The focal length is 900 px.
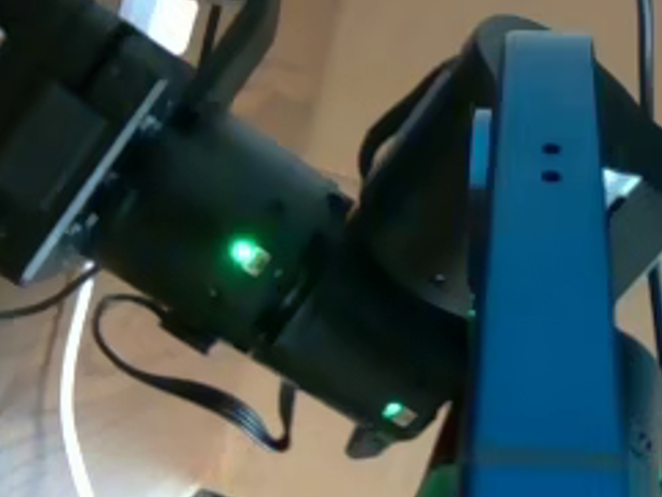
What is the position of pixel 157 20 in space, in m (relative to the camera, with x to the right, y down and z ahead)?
(-0.105, -0.143, 0.582)

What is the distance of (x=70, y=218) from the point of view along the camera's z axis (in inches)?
8.88

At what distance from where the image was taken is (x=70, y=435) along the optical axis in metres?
0.686

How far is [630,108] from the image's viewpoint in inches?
8.55

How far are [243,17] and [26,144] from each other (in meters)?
0.072

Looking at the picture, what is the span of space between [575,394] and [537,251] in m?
0.019

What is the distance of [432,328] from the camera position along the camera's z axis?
24.0 centimetres

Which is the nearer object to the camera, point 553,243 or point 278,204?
point 553,243

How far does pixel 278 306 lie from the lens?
0.240 metres

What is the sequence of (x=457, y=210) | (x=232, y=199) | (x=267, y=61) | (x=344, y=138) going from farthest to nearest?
(x=344, y=138) > (x=267, y=61) > (x=232, y=199) > (x=457, y=210)

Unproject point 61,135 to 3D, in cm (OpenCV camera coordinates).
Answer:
(-6.0, -2.6, 21.8)

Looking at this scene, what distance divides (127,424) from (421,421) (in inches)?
24.16

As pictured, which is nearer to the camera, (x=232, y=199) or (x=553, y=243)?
(x=553, y=243)

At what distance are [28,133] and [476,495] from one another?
17.6cm

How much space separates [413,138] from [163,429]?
73.9cm

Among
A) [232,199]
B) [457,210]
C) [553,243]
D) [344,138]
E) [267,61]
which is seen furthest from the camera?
[344,138]

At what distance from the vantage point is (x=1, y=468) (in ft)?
2.068

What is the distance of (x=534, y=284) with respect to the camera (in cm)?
8.5

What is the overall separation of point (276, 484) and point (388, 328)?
0.900m

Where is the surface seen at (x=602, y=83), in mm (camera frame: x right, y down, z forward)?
(69, -42, 218)

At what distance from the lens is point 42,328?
2.047 feet

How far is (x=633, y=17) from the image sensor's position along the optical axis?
0.902 meters

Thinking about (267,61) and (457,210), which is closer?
(457,210)
